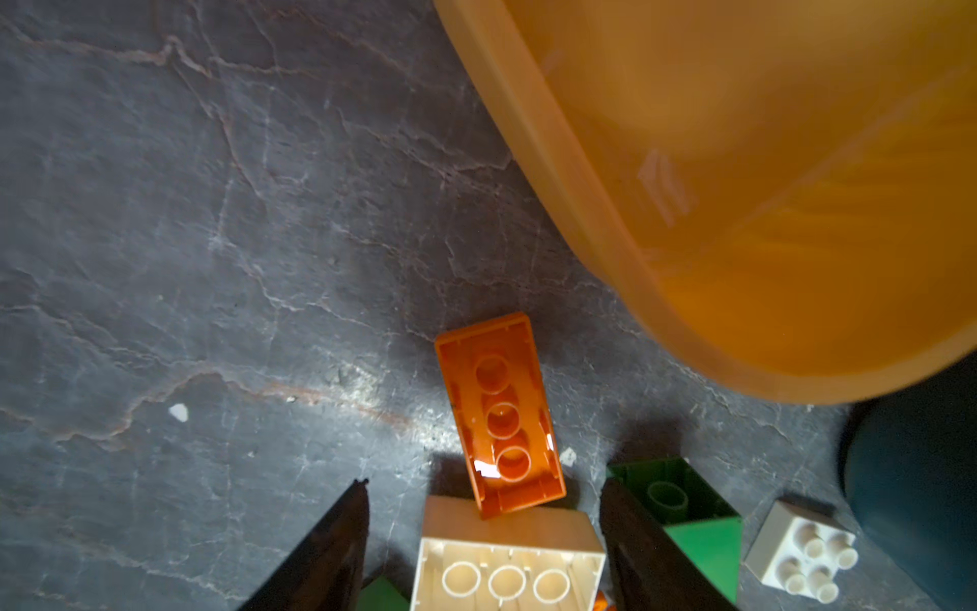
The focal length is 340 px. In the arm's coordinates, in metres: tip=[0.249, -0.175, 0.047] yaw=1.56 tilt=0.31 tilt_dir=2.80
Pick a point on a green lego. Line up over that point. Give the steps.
Green lego: pixel (683, 503)
Where the gripper would land: (477, 445)
Offset right in the image ≈ 0.071 m
Offset up in the image ≈ -0.020 m
Image right, in the arm's axes = (cos(yaw), sin(yaw)) = (cos(1.56), sin(1.56)) = (0.011, 1.000)
Image up, in the arm's axes = (-sin(yaw), cos(yaw)) = (-1.000, 0.011)
Move = offset right · image right + offset up · image up = 0.071 · (0.011, 1.000) + (-0.020) · (-1.000, 0.011) = (0.021, 0.071) m
Target = tip + move = (0.249, -0.175) + (0.021, 0.071) = (0.270, -0.104) m
Length of the move = √(0.021² + 0.071²) = 0.074 m
Lined up before the move (within 0.02 m)? 0.074 ≥ 0.02, so no
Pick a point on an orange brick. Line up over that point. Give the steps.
Orange brick: pixel (486, 355)
Where the gripper would land: (477, 445)
Offset right in the image ≈ 0.004 m
Offset up in the image ≈ 0.031 m
Image right, in the arm's axes = (cos(yaw), sin(yaw)) = (cos(1.56), sin(1.56)) = (0.011, 1.000)
Image up, in the arm's axes = (-sin(yaw), cos(yaw)) = (-1.000, 0.011)
Move = offset right · image right + offset up · image up = 0.004 · (0.011, 1.000) + 0.031 · (-1.000, 0.011) = (-0.031, 0.004) m
Target = tip + move = (0.249, -0.175) + (-0.031, 0.004) = (0.218, -0.171) m
Length of the move = √((-0.031)² + 0.004²) = 0.031 m
Lined up before the move (within 0.02 m)? 0.031 ≥ 0.02, so no
